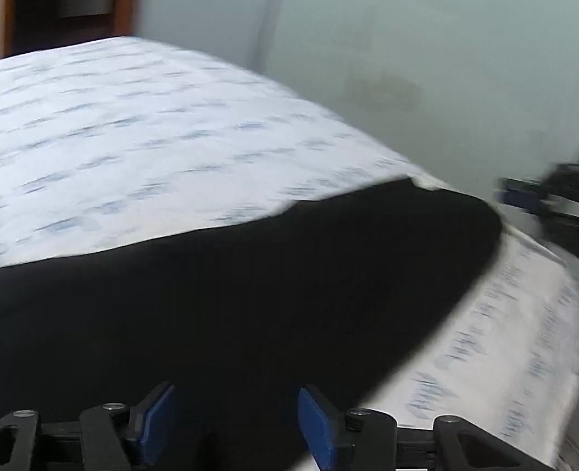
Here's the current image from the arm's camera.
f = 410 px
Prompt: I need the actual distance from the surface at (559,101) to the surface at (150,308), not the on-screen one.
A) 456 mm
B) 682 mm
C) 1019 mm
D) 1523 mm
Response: B) 682 mm

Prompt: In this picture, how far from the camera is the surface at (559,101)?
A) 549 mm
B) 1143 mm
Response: A) 549 mm

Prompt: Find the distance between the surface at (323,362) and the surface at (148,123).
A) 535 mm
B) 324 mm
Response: B) 324 mm

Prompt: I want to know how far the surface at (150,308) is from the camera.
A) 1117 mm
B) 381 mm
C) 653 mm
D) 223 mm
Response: D) 223 mm

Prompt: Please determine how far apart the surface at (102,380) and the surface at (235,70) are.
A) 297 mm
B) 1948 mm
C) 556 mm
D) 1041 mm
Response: C) 556 mm

